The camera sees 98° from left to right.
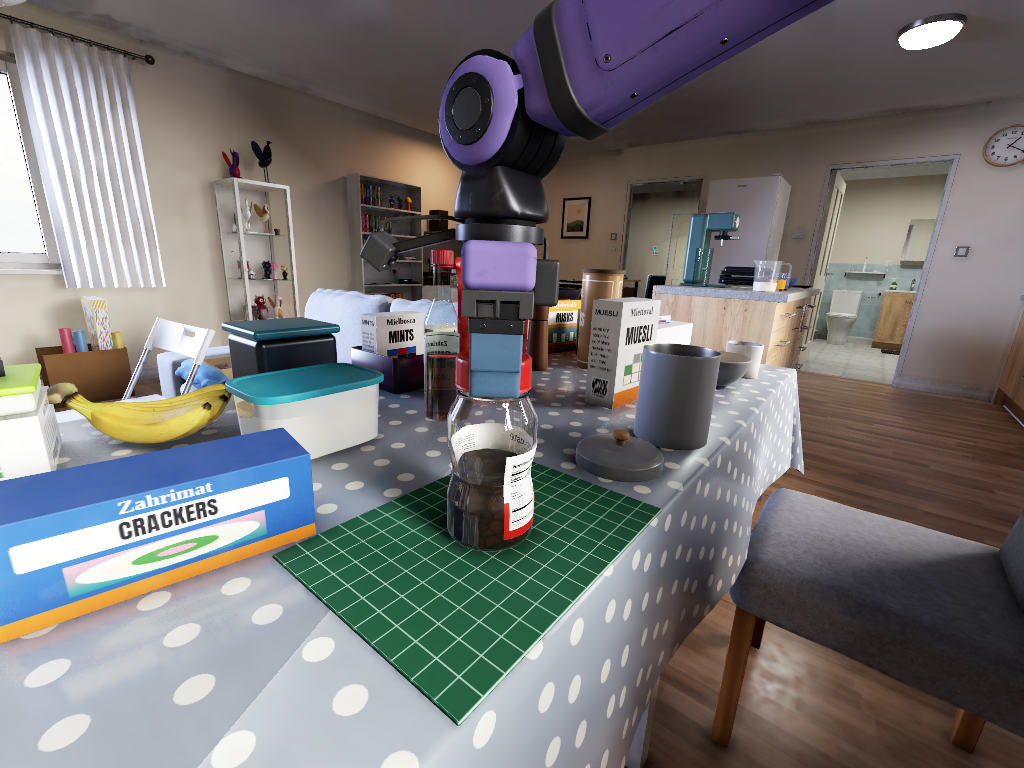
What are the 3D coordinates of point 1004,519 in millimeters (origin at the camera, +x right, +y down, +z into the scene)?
(2152, 592, 1962)

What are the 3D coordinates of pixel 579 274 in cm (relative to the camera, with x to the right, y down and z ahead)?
(92.7, -150.3, 616.4)

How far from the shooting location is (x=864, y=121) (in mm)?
4084

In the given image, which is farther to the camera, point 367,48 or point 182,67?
point 182,67

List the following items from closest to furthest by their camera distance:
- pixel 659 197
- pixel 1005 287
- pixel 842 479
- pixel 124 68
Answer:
pixel 842 479, pixel 124 68, pixel 1005 287, pixel 659 197

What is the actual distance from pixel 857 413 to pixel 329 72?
488.5cm

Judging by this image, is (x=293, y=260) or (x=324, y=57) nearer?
(x=324, y=57)

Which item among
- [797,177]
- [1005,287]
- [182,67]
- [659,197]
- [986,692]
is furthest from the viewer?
[659,197]

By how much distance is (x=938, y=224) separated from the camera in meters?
3.92

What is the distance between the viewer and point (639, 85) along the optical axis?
10.21 inches

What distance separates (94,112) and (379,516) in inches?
161.04

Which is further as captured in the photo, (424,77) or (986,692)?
(424,77)

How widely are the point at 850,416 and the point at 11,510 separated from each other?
163.37 inches

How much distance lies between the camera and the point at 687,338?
4.242ft

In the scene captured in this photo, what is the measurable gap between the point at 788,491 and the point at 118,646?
1278 millimetres

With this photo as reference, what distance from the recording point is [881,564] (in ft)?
2.80

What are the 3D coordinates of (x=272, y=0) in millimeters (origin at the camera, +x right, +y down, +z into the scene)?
(-1379, -2208, 2586)

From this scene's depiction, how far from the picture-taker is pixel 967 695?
2.205 feet

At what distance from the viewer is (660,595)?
0.52 metres

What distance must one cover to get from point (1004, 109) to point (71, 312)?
7185mm

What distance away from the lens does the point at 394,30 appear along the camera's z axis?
9.413 ft

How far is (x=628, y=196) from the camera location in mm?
5565

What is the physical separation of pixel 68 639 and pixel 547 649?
31.1 cm
